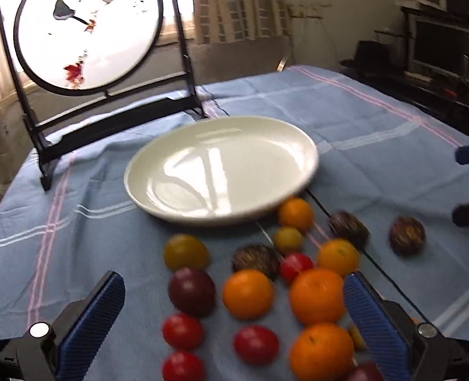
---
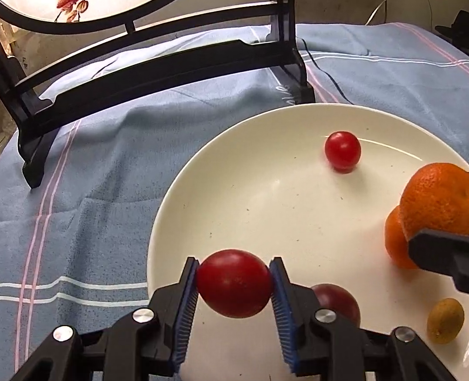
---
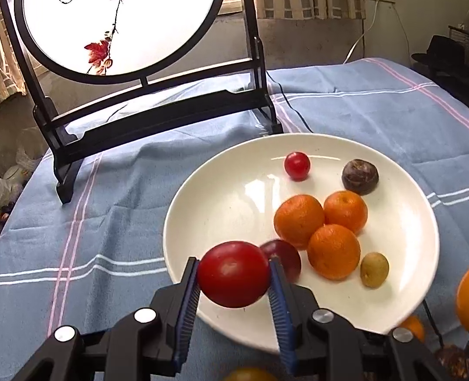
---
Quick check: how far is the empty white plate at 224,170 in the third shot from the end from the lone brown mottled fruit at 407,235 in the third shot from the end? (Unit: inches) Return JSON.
{"value_in": 9.6}
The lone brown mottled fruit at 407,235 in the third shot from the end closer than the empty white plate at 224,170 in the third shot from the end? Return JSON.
{"value": true}
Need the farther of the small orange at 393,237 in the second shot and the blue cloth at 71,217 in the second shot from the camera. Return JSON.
{"value": "blue cloth"}
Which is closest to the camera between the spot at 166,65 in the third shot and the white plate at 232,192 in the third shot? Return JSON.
{"value": "white plate at 232,192 in the third shot"}
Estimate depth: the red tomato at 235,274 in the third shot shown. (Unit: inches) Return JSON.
{"value_in": 4.0}
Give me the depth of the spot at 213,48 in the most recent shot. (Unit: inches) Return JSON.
{"value_in": 37.7}
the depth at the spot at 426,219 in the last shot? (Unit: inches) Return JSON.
{"value_in": 7.9}
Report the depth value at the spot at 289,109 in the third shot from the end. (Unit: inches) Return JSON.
{"value_in": 21.5}
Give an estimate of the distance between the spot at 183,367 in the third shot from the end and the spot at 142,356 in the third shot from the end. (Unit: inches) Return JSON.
{"value_in": 2.0}
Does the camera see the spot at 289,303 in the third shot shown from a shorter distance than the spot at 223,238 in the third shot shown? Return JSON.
{"value": true}
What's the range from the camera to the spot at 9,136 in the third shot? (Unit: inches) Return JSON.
{"value_in": 36.6}
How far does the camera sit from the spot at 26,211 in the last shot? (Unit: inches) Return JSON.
{"value_in": 13.1}
